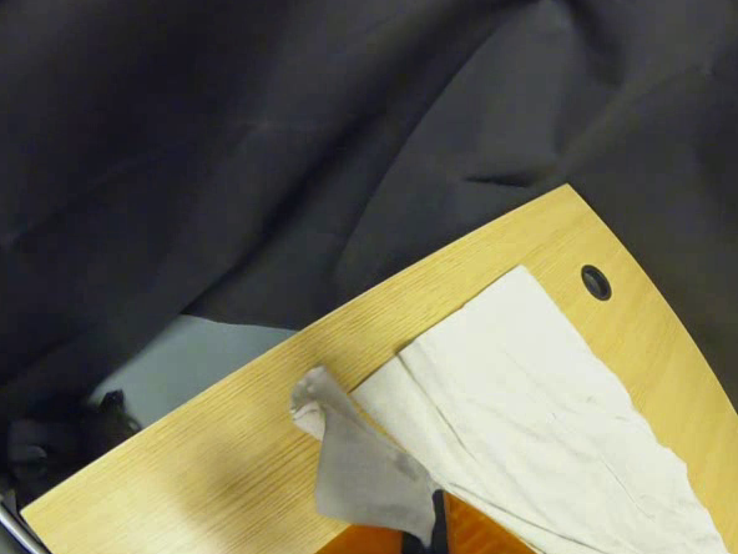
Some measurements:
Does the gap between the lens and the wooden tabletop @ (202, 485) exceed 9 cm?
Yes.
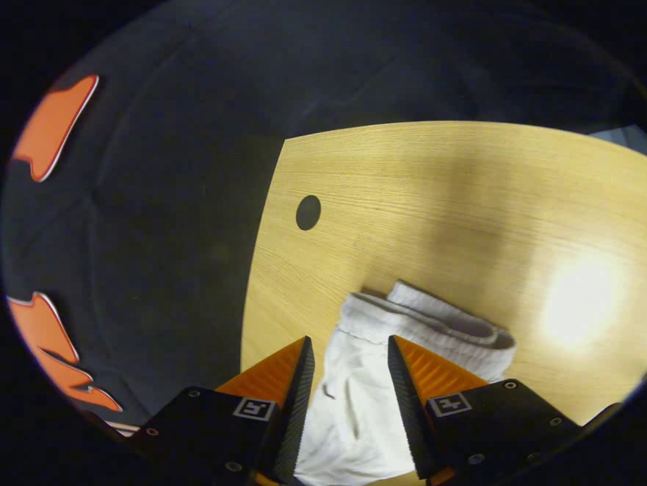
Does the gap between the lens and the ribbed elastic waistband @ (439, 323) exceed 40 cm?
No.
